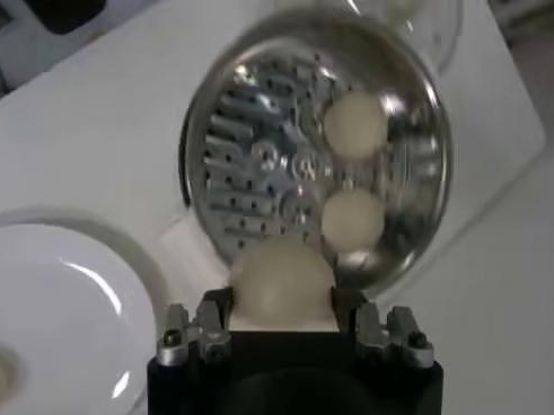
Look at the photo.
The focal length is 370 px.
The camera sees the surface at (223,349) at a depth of 14.6 cm.
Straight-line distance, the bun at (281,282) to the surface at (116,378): 41.2 cm.
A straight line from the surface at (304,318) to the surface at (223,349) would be 8.0 cm long.
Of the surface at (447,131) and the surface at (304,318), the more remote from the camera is the surface at (447,131).
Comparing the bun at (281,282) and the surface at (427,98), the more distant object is the surface at (427,98).
